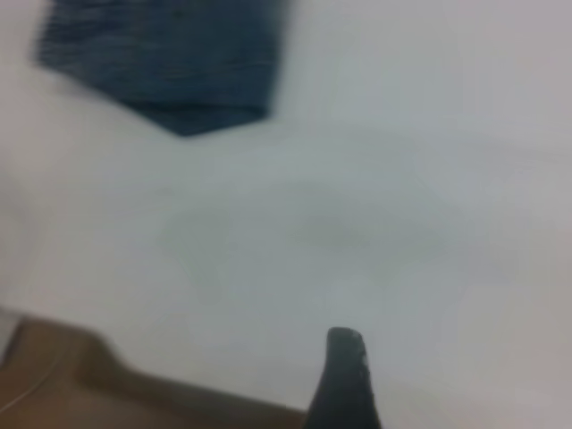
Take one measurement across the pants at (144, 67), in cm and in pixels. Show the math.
Real span ≈ 26.5 cm
Edges: (49, 67), (277, 67)
Apparent span = 277 − 49 = 228 px
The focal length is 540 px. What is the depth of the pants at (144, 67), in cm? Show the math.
Depth = focal length × real span / apparent span = 540 × 26.5 / 228 = 62.8 cm
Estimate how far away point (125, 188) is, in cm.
57.0
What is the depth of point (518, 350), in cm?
46.4
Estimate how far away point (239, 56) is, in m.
0.584
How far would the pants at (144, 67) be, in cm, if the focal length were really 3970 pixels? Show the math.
Depth = focal length × real span / apparent span = 3970 × 26.5 / 228 = 461.4 cm
